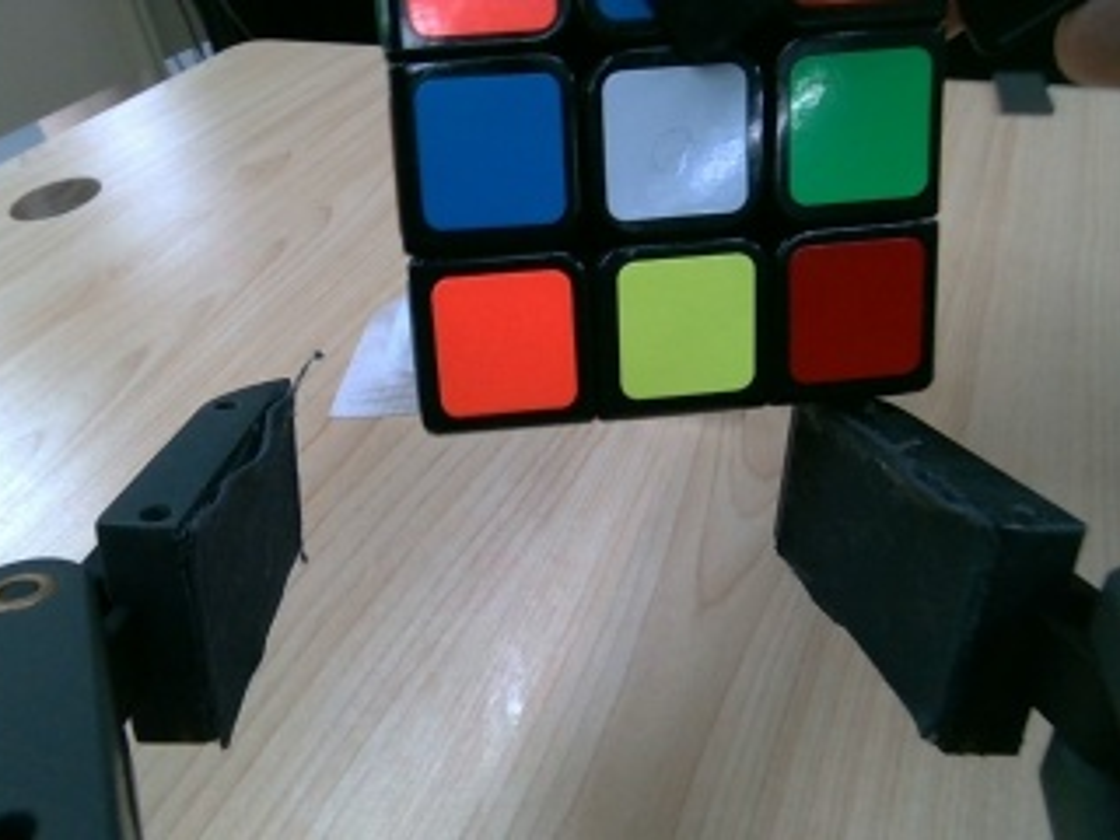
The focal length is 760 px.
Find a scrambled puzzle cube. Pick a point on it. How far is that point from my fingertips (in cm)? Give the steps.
Where the fingertips would meet: pixel (532, 433), depth ~ 11.2 cm
Scrambled puzzle cube: pixel (670, 208), depth ~ 7.8 cm
Ahead = object depth - fingertip depth = 7.8 - 11.2 = -3.4 cm
Right of the fingertips ~ 1.1 cm
Down from the fingertips ~ -2.4 cm
Straight-line distance = sqrt(ahead**2 + right**2 + down**2) = sqrt((-3.4)**2 + 1.1**2 + (-2.4)**2) = 4.3 cm
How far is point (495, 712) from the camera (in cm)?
16.9
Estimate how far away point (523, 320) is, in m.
0.08
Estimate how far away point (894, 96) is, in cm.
7.5
